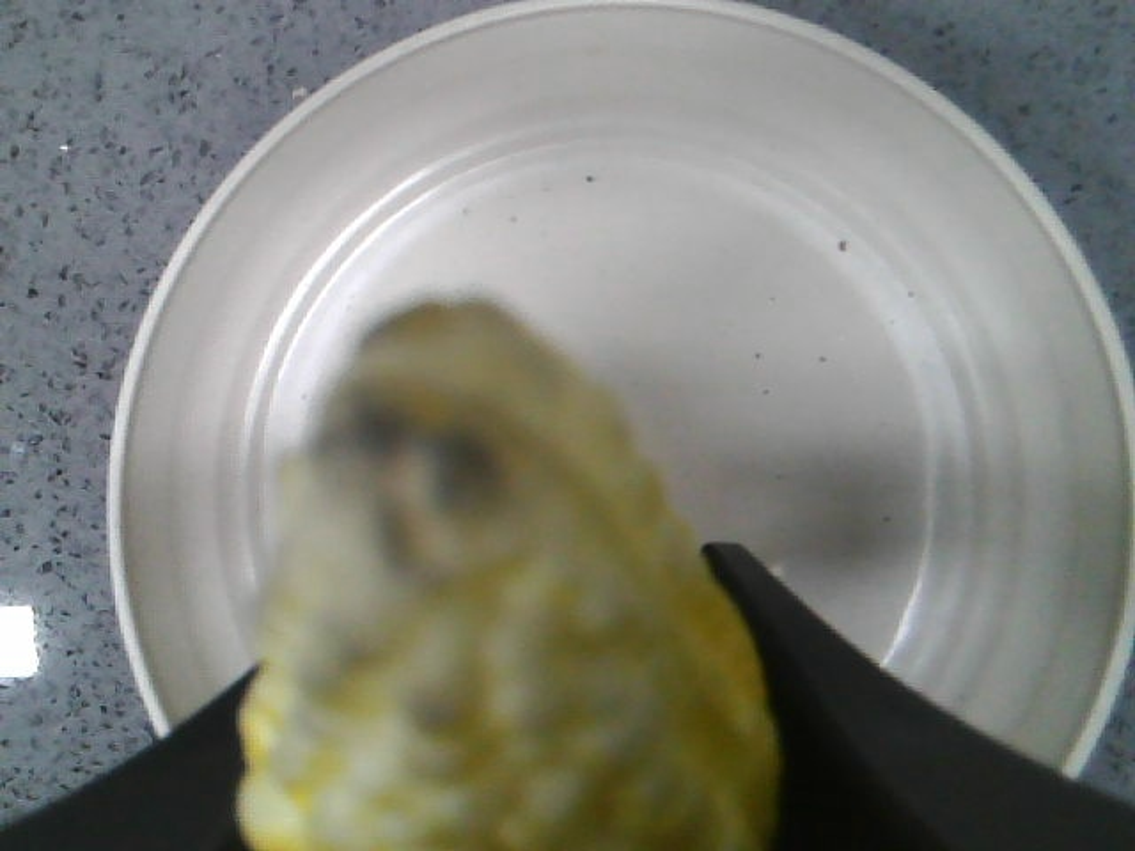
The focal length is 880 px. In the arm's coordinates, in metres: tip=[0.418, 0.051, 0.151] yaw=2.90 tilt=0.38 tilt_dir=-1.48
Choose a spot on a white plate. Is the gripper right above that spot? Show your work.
White plate: pixel (921, 355)
Spot straight below the gripper: (548, 608)
Error right in the image ≈ 0.069 m
Error up in the image ≈ 0.036 m
Image right, in the arm's axes = (cos(yaw), sin(yaw)) = (cos(2.90), sin(2.90)) = (-0.971, 0.239)
Image up, in the arm's axes = (-sin(yaw), cos(yaw)) = (-0.239, -0.971)
Move = error right × image right + error up × image up = 0.069 × (-0.971, 0.239) + 0.036 × (-0.239, -0.971) = (-0.076, -0.018) m
New position = tip + move = (0.418, 0.051) + (-0.076, -0.018) = (0.342, 0.033) m
Length of the move = √((-0.076)² + (-0.018)²) = 0.078 m
Lined up (within 0.02 m)? 0.078 ≥ 0.02, so no
